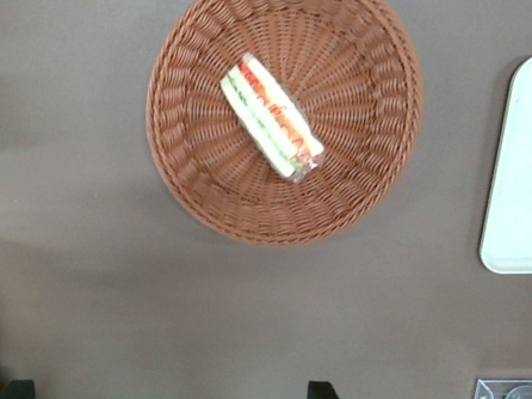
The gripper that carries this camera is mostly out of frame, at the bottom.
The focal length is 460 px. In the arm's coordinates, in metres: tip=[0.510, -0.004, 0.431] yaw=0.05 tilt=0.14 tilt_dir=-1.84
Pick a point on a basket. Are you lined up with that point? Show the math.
Basket: pixel (196, 169)
Going straight down, the gripper lands at: (212, 181)
Offset right in the image ≈ -0.019 m
Offset up in the image ≈ 0.016 m
Image right, in the arm's axes = (cos(yaw), sin(yaw)) = (cos(0.05), sin(0.05)) = (0.999, 0.050)
Image up, in the arm's axes = (-sin(yaw), cos(yaw)) = (-0.050, 0.999)
Move = offset right × image right + offset up × image up = -0.019 × (0.999, 0.050) + 0.016 × (-0.050, 0.999) = (-0.020, 0.015) m
Target = tip + move = (0.510, -0.004) + (-0.020, 0.015) = (0.490, 0.011) m
Distance to move = √((-0.020)² + 0.015²) = 0.025 m
Lined up (within 0.02 m)? 0.025 ≥ 0.02, so no
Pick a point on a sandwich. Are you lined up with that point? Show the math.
Sandwich: pixel (272, 118)
Going straight down, the gripper lands at: (212, 181)
Offset right in the image ≈ 0.063 m
Offset up in the image ≈ 0.077 m
Image right, in the arm's axes = (cos(yaw), sin(yaw)) = (cos(0.05), sin(0.05)) = (0.999, 0.050)
Image up, in the arm's axes = (-sin(yaw), cos(yaw)) = (-0.050, 0.999)
Move = offset right × image right + offset up × image up = 0.063 × (0.999, 0.050) + 0.077 × (-0.050, 0.999) = (0.059, 0.080) m
Target = tip + move = (0.510, -0.004) + (0.059, 0.080) = (0.569, 0.076) m
Distance to move = √(0.059² + 0.080²) = 0.099 m
Lined up (within 0.02 m)? 0.099 ≥ 0.02, so no
